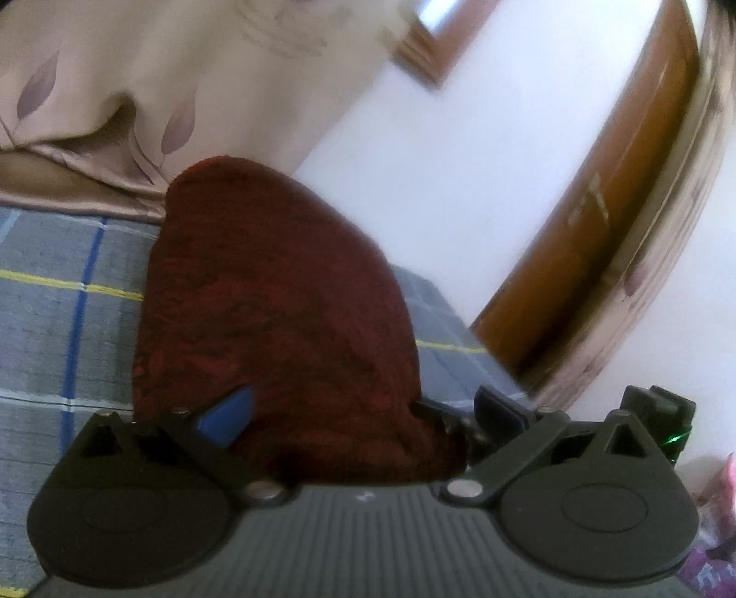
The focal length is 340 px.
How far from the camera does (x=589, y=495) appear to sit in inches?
1.91

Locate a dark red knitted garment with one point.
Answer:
(277, 298)

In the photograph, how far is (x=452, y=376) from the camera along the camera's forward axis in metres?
0.423

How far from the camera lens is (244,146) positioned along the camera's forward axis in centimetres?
38.8

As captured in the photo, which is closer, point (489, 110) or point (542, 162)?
point (489, 110)

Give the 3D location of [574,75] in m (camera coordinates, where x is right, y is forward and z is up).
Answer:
(0.453, 0.508, 0.495)

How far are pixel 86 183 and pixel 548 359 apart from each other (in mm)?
1341

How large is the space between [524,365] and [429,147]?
966 millimetres

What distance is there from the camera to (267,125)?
38.0 cm

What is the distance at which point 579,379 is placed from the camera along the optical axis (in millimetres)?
1169

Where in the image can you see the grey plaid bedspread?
(56,286)

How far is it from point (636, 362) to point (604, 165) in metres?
0.902

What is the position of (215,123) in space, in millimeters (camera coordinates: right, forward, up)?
(-188, 356, 227)

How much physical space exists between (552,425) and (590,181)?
931 mm

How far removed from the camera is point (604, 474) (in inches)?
2.08

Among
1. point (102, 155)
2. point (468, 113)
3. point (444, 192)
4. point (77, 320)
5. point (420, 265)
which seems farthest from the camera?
point (420, 265)

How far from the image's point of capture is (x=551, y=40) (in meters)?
0.438

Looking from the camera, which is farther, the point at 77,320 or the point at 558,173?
the point at 558,173

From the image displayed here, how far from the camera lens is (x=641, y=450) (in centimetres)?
6.3
